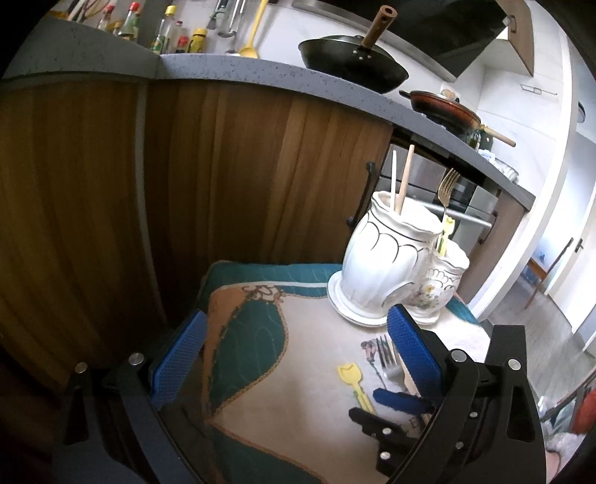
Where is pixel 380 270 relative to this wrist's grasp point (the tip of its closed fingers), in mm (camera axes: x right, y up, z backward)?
(82, 11, -86)

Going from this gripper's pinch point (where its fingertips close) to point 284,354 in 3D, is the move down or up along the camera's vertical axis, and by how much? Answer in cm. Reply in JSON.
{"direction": "down", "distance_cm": 7.7}

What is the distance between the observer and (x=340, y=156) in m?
0.413

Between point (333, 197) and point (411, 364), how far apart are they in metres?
0.413

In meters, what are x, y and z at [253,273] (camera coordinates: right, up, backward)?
(-0.059, -0.036, -0.301)

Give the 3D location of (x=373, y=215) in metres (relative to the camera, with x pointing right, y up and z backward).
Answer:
(0.076, 0.031, -0.222)

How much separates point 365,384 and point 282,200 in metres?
0.350

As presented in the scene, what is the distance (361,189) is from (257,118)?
257 millimetres

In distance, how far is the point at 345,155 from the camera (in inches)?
16.27

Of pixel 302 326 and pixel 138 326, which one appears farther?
pixel 138 326

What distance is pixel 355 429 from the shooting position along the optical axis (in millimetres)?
159

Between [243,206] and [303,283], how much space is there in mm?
206

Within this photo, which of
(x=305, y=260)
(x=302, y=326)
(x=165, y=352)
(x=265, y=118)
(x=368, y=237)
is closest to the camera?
(x=165, y=352)

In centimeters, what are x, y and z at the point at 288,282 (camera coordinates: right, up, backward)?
(-1.2, -4.9, -30.3)

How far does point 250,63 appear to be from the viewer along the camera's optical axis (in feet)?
0.838

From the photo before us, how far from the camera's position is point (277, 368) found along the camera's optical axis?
0.202m

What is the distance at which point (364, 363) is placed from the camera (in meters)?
0.228

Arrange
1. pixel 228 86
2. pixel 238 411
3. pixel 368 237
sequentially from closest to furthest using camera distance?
pixel 238 411 → pixel 368 237 → pixel 228 86

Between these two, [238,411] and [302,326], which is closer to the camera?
[238,411]

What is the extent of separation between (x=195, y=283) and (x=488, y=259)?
1.229m

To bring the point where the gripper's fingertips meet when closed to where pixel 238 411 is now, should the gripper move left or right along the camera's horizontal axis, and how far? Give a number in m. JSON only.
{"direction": "left", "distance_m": 0.051}

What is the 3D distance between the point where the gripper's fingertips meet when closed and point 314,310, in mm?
153

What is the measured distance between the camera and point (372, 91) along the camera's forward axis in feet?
1.044

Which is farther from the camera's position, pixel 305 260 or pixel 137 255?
pixel 305 260

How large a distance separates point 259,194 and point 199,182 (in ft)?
0.378

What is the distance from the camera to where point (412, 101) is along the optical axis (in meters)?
0.713

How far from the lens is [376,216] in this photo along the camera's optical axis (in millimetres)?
217
